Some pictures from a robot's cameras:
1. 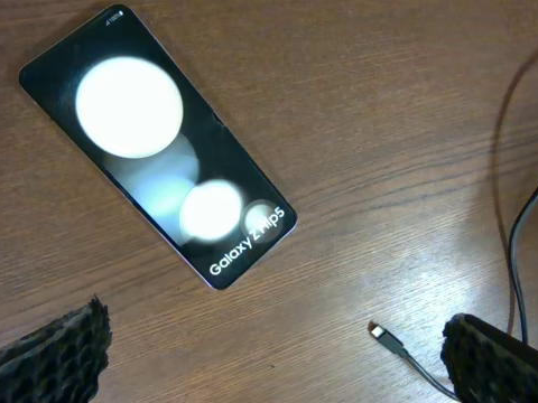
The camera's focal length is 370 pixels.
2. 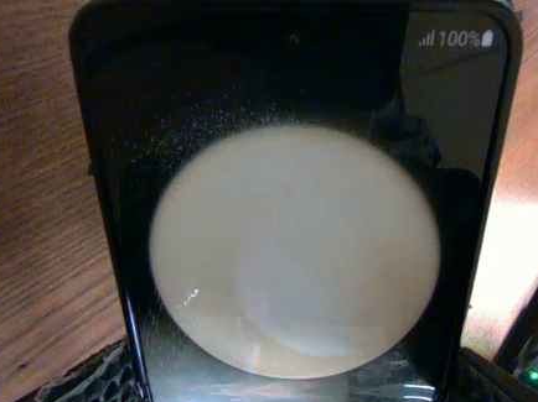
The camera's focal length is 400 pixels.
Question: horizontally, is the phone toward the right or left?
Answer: right

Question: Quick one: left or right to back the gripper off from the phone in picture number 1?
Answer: right

